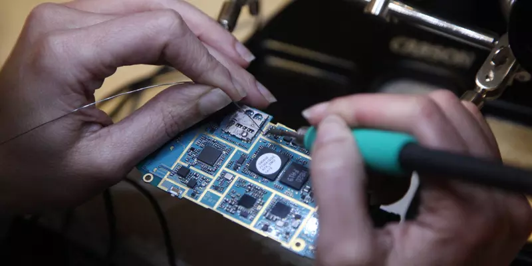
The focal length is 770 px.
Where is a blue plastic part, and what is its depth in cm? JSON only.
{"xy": [375, 148], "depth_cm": 27.6}
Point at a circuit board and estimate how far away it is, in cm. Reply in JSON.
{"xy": [243, 175], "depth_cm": 32.6}
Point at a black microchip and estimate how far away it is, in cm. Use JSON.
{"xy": [268, 163], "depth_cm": 32.6}
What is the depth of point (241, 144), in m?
0.334
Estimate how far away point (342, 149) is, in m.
0.275
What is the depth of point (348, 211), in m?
0.270
